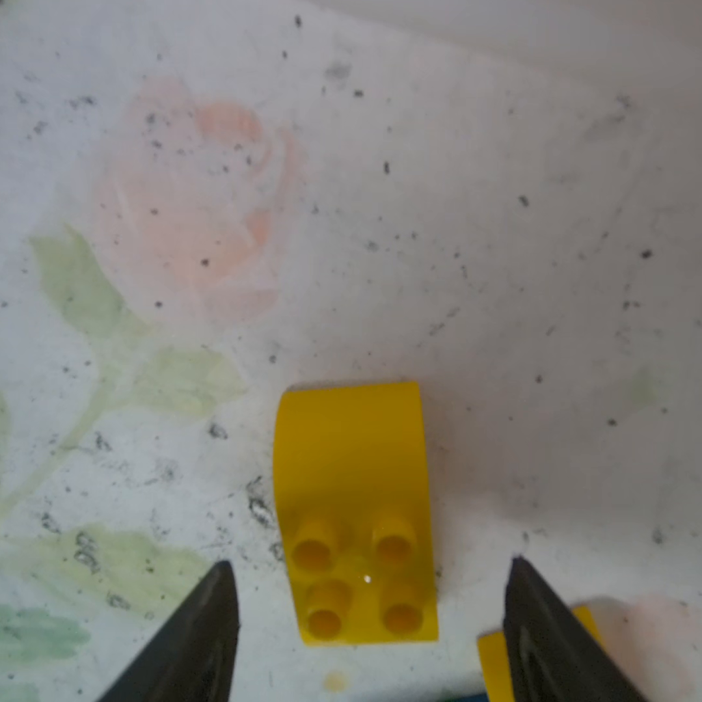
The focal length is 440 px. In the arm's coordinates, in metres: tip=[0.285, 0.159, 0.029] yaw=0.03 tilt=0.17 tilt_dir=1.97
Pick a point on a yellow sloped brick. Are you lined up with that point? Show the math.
Yellow sloped brick: pixel (354, 515)
Spot straight below the gripper: (374, 574)
Gap right in the image: about -0.005 m
Gap up in the image: about 0.014 m
Image right, in the arm's axes = (cos(yaw), sin(yaw)) = (cos(0.03), sin(0.03)) = (1.000, 0.030)
Image up, in the arm's axes = (-sin(yaw), cos(yaw)) = (-0.030, 1.000)
Move = gap right * image right + gap up * image up = -0.005 * (1.000, 0.030) + 0.014 * (-0.030, 1.000) = (-0.005, 0.014) m
Goal = tip + move = (0.285, 0.159) + (-0.005, 0.014) = (0.280, 0.173) m
Length of the move = sqrt((-0.005)^2 + 0.014^2) = 0.015 m
Lined up (within 0.02 m)? 0.015 < 0.02, so yes
